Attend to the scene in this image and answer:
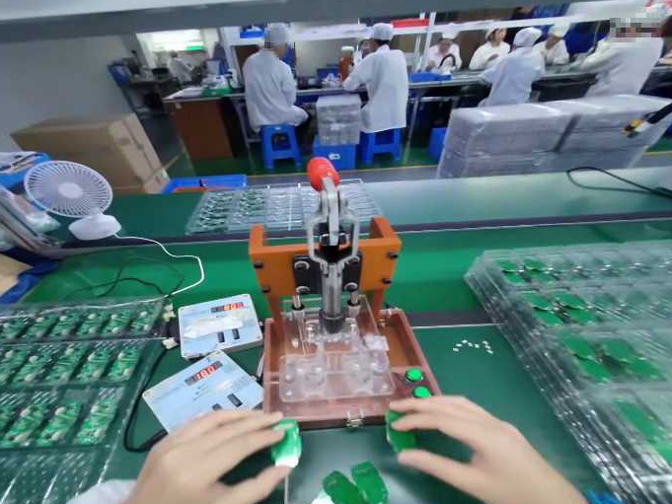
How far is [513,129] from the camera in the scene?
1906 mm

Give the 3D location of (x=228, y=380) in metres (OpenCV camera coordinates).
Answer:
(-0.140, 0.221, 0.362)

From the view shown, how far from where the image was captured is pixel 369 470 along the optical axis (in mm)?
293

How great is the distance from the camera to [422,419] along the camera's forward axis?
0.823ft

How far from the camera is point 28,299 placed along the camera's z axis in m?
0.65

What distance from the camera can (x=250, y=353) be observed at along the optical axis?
43.7cm

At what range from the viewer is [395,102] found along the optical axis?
3.08 metres

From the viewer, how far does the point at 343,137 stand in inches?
124.62

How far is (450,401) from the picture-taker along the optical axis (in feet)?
0.91

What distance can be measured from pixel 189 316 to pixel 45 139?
194.4cm

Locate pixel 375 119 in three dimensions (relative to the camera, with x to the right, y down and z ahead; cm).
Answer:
(34.9, -164.0, 323.1)

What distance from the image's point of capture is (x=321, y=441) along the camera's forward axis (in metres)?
0.35

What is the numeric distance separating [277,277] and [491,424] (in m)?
0.24

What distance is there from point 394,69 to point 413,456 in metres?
3.35

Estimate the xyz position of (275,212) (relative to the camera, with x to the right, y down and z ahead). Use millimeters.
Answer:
(-166, -137, 848)
